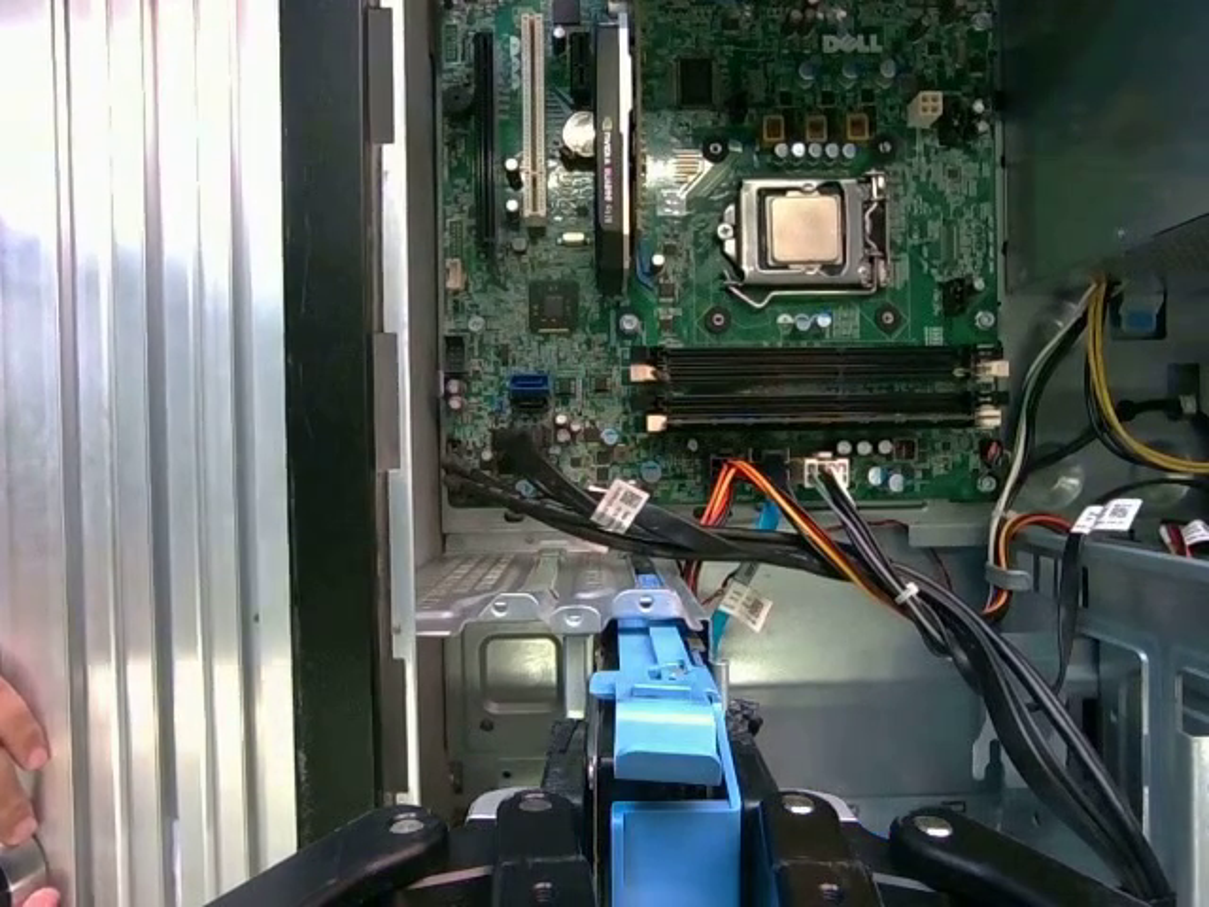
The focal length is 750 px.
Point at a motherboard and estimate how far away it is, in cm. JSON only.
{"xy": [720, 206], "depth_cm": 32.8}
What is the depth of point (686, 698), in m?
0.131
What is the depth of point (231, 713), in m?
0.342
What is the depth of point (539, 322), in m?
0.325
